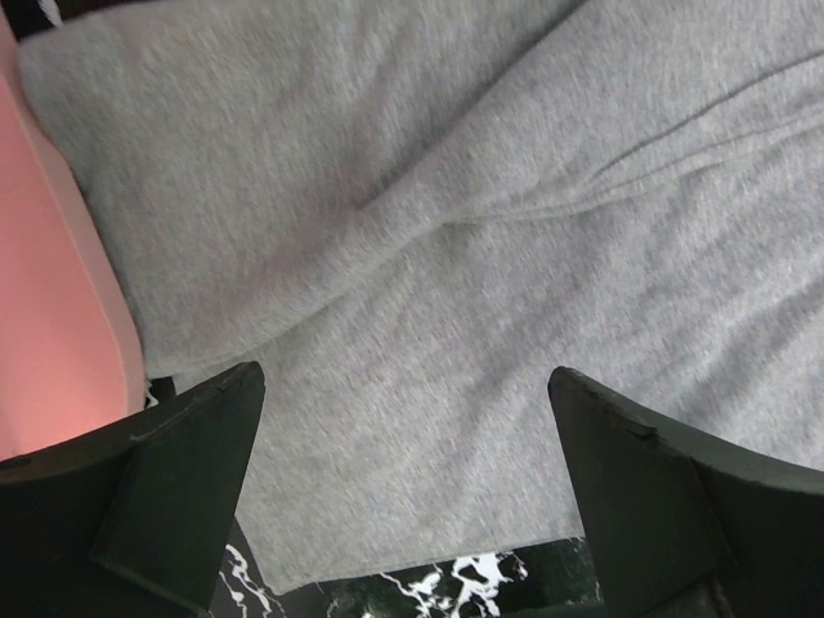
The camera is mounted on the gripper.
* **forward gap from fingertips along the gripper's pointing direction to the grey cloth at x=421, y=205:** 7 centimetres.
